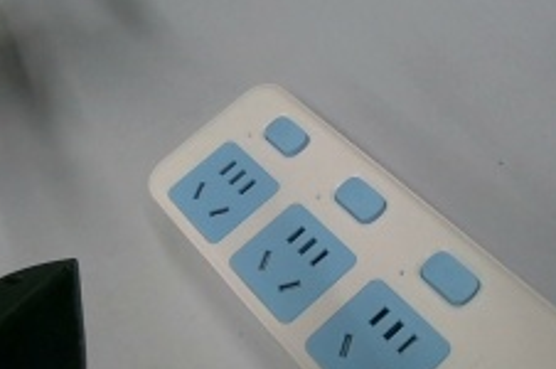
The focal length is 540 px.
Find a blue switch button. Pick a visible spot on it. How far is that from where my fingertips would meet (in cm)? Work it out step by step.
Where the fingertips would meet: at (326, 267), depth ~ 11.2 cm
Blue switch button: at (446, 274), depth ~ 17.3 cm
Forward = object depth - fingertip depth = 17.3 - 11.2 = 6.1 cm
Right of the fingertips ~ 4.3 cm
Down from the fingertips ~ 0.6 cm
Distance = sqrt(forward**2 + right**2 + down**2) = sqrt(6.1**2 + 4.3**2 + 0.6**2) = 7.5 cm
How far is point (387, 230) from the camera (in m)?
0.185
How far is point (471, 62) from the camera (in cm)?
24.3
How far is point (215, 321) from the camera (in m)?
0.217
